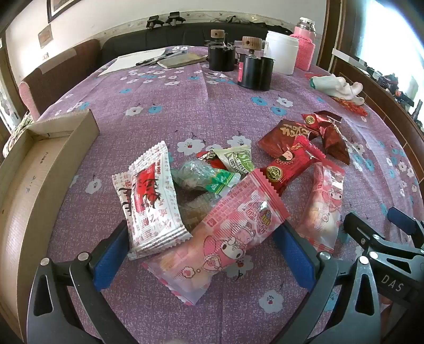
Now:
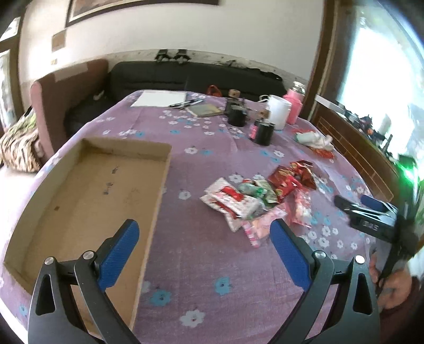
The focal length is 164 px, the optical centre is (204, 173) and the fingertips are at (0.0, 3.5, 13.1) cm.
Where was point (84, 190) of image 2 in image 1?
[18, 189]
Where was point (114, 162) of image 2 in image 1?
[46, 148]
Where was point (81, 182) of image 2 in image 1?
[19, 178]
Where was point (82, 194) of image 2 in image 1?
[16, 193]
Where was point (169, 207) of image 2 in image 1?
[69, 208]
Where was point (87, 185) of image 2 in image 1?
[21, 181]
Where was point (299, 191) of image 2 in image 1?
[323, 170]
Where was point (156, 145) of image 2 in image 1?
[75, 116]
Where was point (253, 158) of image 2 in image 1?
[235, 109]
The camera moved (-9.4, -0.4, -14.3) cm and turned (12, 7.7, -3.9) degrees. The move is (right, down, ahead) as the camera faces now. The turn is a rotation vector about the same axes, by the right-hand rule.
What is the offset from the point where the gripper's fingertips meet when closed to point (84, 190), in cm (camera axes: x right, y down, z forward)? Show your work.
In image 1: (18, 189)
Lens distortion: too large to triangulate
Depth by eye ≈ 21.5 cm
Right of the camera ≈ -19.7 cm
Down from the camera ≈ 2.8 cm
From the fingertips = (right, down, depth) - fingertips = (-19.7, 2.8, 21.5) - (0.0, 3.5, 13.1) = (-19.7, -0.7, 8.4) cm
Between the fingers? no
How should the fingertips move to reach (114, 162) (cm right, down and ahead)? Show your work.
In image 1: (46, 148)
Lens distortion: too large to triangulate
Depth by eye ≈ 27.6 cm
Right of the camera ≈ -17.1 cm
Down from the camera ≈ -2.2 cm
From the fingertips = (right, down, depth) - fingertips = (-17.1, -2.2, 27.6) - (0.0, 3.5, 13.1) = (-17.1, -5.7, 14.5) cm
Between the fingers? no
